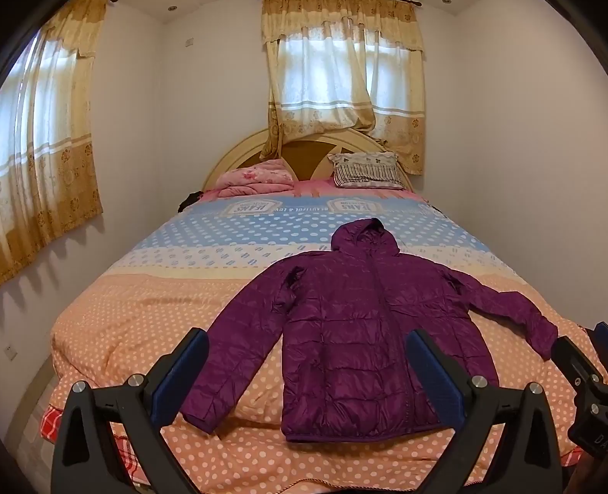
Please tell me the depth of the spot at pixel 444,132 as seen from the camera. -> 175 cm.
Please tell me the depth of the spot at pixel 192,127 as seen from the camera. -> 188 cm.
Please tell me the depth of the spot at pixel 363,446 as seen from the camera. -> 26 cm.
Please tell me the depth of the spot at pixel 176,216 as seen from the camera. -> 129 cm.
Please tell me the depth of the spot at pixel 388,401 as seen from the camera. -> 28 cm.
Please tell me the depth of the spot at pixel 363,276 as seen from the camera. -> 61 cm.
please estimate depth for the spot at pixel 331,85 -> 165 cm.
Now find how far the spot at pixel 363,446 is from the spot at pixel 388,401. -> 8 cm.
